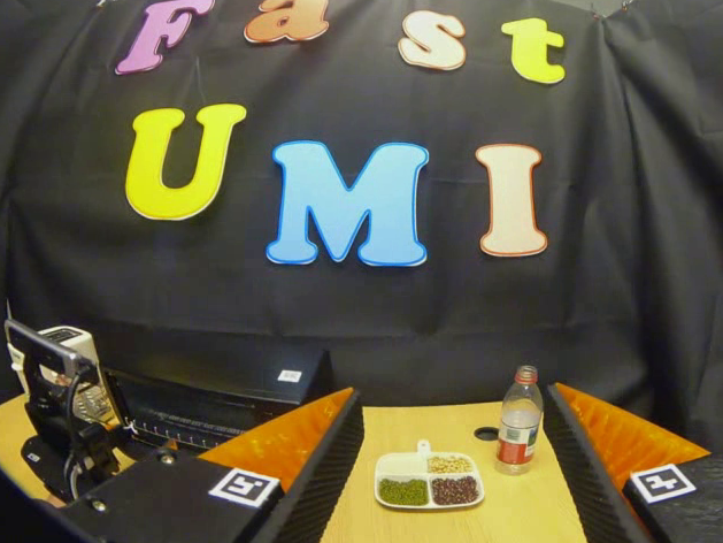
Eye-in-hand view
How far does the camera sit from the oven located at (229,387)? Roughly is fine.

The oven located at (229,387) sits about 43 cm away.

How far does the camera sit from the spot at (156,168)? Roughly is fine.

The spot at (156,168) sits about 74 cm away.

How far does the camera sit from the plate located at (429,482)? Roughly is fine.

The plate located at (429,482) sits about 42 cm away.

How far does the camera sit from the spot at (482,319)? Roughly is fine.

The spot at (482,319) sits about 73 cm away.

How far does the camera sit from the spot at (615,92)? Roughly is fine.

The spot at (615,92) sits about 73 cm away.

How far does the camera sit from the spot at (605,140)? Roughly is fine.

The spot at (605,140) sits about 73 cm away.

